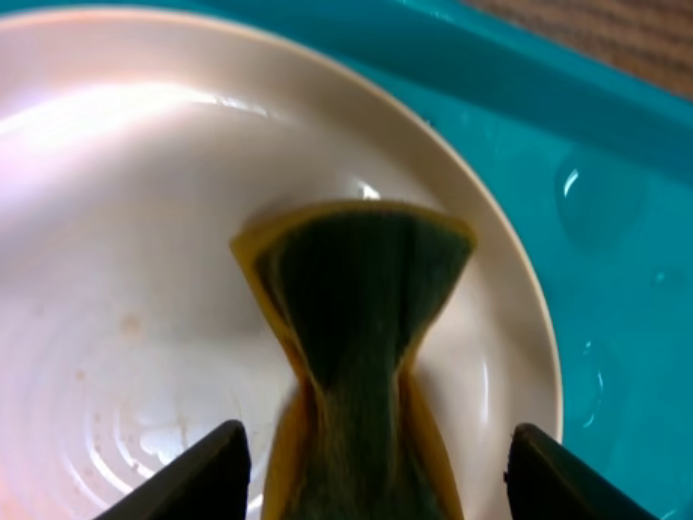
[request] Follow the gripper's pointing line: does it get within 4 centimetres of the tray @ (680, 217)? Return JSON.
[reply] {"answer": false}
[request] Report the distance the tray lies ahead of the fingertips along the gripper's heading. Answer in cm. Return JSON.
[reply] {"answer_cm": 6.1}
